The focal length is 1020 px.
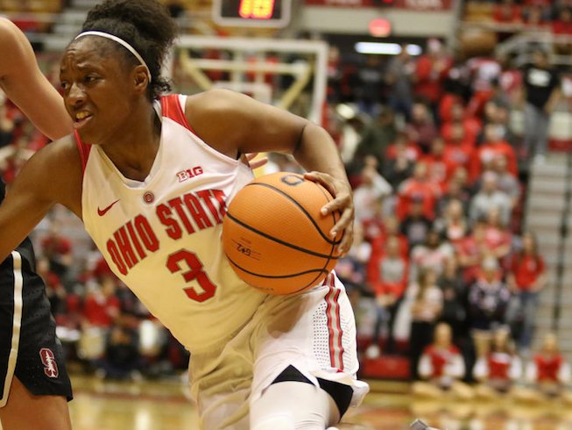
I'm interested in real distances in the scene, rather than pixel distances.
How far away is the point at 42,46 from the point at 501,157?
773 centimetres

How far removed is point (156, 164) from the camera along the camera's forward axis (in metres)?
3.50

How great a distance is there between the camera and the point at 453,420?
9.63 meters

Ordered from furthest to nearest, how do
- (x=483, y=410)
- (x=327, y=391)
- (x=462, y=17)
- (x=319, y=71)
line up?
1. (x=462, y=17)
2. (x=319, y=71)
3. (x=483, y=410)
4. (x=327, y=391)

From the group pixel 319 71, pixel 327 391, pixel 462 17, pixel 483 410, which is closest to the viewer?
pixel 327 391

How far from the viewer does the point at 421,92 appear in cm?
1568

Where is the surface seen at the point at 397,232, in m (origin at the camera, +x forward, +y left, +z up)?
(12.66, -1.38, -0.22)

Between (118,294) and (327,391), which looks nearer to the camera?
(327,391)

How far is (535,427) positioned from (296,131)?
22.3 feet

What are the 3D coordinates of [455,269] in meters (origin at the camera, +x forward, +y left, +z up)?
(12.04, -2.00, -0.65)

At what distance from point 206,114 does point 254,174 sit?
1.43 ft

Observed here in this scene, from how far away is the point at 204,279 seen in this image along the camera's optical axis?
3553mm

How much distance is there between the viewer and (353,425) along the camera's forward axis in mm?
3498

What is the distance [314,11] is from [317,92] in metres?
6.01

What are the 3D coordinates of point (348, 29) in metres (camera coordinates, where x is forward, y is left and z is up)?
(18.23, -1.11, 3.32)

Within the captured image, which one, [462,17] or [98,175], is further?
[462,17]

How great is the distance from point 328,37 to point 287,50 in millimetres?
5744

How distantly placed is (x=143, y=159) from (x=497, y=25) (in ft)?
48.8

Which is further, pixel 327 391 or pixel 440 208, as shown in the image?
pixel 440 208

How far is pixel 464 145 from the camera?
1426cm

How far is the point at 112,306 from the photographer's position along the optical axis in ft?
39.4

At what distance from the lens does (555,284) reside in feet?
43.4

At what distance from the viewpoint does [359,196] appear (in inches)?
524
